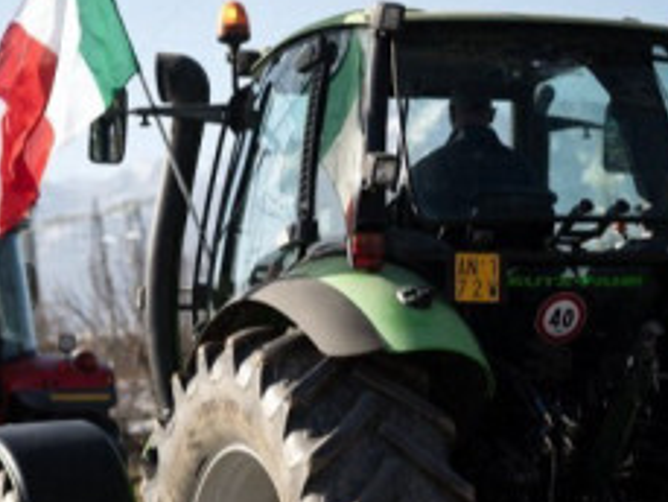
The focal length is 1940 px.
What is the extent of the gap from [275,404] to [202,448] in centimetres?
60

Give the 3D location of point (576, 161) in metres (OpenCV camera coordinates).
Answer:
(0.82, -0.30, 6.76)

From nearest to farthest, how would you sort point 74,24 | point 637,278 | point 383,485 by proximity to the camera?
point 383,485 → point 637,278 → point 74,24

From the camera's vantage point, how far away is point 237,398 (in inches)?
235

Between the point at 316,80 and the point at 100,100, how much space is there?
195 cm

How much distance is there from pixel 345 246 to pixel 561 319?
0.73m

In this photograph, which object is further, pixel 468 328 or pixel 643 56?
pixel 643 56

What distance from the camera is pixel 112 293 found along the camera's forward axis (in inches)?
1746

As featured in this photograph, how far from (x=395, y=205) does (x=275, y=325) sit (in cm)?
54

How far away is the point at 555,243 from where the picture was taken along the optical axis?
640 cm

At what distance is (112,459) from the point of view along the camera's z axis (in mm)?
7700

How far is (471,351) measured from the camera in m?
5.60

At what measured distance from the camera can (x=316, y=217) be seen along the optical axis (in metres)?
6.59

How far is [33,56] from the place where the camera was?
8.77m

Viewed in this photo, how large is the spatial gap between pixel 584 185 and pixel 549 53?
494mm

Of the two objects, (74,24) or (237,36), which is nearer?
(237,36)

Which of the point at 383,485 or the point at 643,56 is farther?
the point at 643,56

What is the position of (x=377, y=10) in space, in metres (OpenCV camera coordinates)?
(0.14, -0.78, 6.40)

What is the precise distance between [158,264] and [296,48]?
104cm

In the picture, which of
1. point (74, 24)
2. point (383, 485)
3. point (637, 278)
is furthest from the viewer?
point (74, 24)

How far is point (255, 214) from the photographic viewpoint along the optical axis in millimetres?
7102

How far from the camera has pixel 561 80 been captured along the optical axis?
688 centimetres

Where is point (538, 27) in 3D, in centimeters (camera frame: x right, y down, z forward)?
(69, -76, 680)
